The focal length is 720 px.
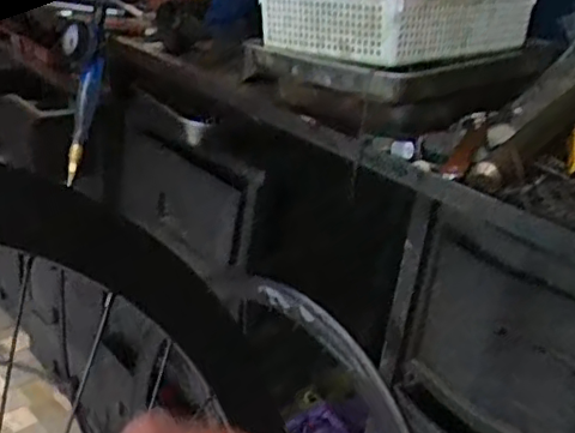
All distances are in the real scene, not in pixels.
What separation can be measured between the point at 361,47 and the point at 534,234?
1.018ft

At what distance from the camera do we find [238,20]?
45.06 inches

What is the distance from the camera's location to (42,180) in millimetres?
1245

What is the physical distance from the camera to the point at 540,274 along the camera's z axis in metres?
0.74

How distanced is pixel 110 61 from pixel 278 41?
381 millimetres

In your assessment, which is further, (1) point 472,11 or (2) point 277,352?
(2) point 277,352

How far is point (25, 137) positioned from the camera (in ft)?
4.10

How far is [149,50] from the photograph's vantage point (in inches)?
48.27

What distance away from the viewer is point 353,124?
872 millimetres

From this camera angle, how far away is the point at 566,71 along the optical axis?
1.02m

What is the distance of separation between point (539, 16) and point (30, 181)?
2.851 feet

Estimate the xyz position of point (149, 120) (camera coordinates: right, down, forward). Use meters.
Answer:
(-0.230, -0.159, 1.195)

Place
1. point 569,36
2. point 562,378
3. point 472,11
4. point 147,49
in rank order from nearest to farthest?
point 562,378
point 472,11
point 569,36
point 147,49

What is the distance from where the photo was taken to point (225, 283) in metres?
1.16

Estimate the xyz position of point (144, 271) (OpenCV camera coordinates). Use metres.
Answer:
(-0.261, 0.100, 1.299)

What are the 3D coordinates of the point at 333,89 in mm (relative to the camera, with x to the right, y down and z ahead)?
(55, -152, 875)

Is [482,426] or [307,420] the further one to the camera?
[307,420]

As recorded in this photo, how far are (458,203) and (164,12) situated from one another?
59.2 cm

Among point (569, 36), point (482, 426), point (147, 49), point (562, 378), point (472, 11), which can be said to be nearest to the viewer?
point (562, 378)

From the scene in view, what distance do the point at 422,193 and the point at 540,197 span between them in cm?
13.1

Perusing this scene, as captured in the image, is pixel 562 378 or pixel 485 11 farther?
pixel 485 11

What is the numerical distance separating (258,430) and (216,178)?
1.411 feet

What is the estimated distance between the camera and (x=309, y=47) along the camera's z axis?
0.94 meters
